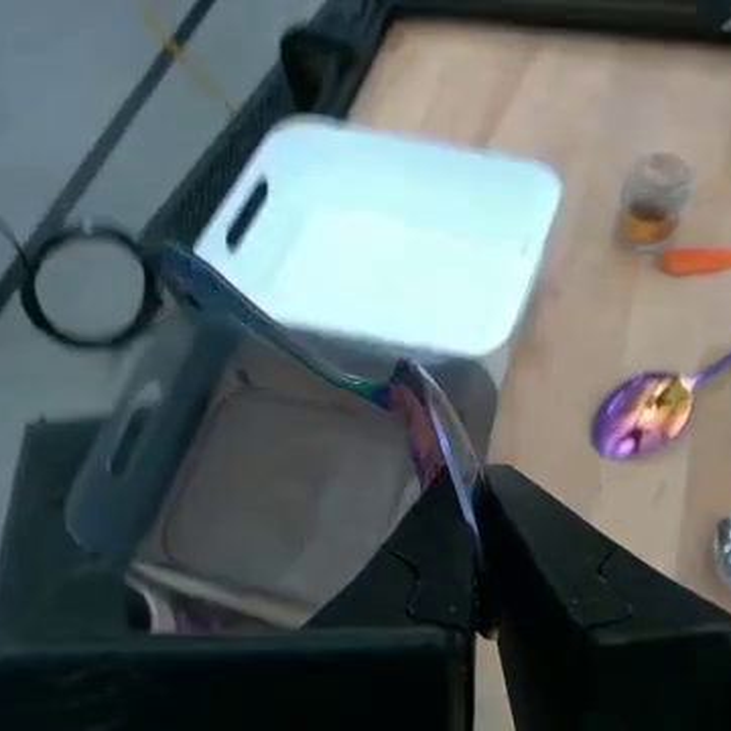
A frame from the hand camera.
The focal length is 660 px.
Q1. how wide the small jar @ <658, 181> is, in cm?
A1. In reality, the small jar @ <658, 181> is 4.0 centimeters wide.

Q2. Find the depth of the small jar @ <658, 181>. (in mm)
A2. Seen from the camera, the small jar @ <658, 181> lies at a depth of 407 millimeters.

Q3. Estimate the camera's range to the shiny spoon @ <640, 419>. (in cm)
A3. From the lens, the shiny spoon @ <640, 419> is about 38.3 centimeters away.

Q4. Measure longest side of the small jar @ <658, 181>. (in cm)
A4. The longest side of the small jar @ <658, 181> is approximately 6.2 centimeters.

